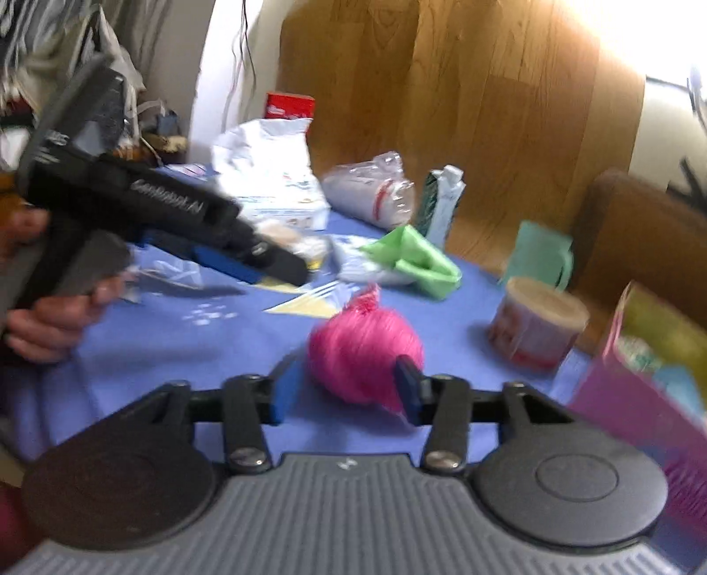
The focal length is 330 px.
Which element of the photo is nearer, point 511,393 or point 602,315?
point 511,393

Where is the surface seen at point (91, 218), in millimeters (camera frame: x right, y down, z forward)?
(-122, -30, 118)

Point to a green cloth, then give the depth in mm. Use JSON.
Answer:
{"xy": [416, 261], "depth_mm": 318}

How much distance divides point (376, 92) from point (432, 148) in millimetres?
161

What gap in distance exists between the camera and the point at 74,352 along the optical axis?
0.154m

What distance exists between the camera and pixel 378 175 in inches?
20.45

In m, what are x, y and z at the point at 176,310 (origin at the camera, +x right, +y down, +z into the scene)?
(-0.128, 0.021, 0.221)

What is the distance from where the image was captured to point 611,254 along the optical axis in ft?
1.188

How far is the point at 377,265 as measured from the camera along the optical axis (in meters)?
0.328

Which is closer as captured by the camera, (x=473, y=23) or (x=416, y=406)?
(x=416, y=406)

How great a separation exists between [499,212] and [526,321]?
0.311m

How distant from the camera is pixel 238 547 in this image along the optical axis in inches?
1.33

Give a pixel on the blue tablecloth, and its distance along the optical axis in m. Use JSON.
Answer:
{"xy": [199, 336], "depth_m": 0.203}

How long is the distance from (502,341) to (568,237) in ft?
0.952

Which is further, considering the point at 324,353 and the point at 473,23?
the point at 473,23

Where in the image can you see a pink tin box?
(641, 398)

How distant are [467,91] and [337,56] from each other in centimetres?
28.7

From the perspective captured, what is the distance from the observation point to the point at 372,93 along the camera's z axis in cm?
55.3

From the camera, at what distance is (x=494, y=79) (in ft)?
1.371

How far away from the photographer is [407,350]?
0.139 m
